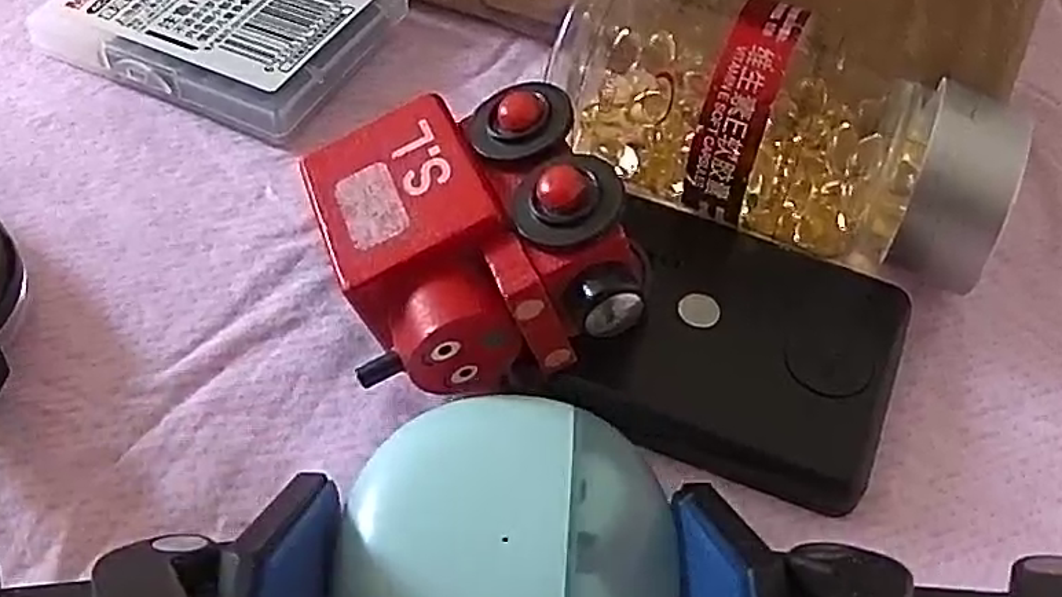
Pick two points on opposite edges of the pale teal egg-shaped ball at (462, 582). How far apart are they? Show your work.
Real size ≈ 4.4 cm
Endpoints: (332, 582), (677, 582)
Apparent size = 677 − 332 = 345 px
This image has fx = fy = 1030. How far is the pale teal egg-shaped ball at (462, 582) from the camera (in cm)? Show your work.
Distance from the camera = focal length × real size ÷ apparent size = 1030 × 4.4 ÷ 345 = 13.1 cm
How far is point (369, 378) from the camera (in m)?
0.172
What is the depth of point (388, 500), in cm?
12.7
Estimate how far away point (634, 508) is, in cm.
12.5
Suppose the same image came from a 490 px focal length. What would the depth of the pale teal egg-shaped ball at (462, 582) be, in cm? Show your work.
Distance from the camera = focal length × real size ÷ apparent size = 490 × 4.4 ÷ 345 = 6.2 cm
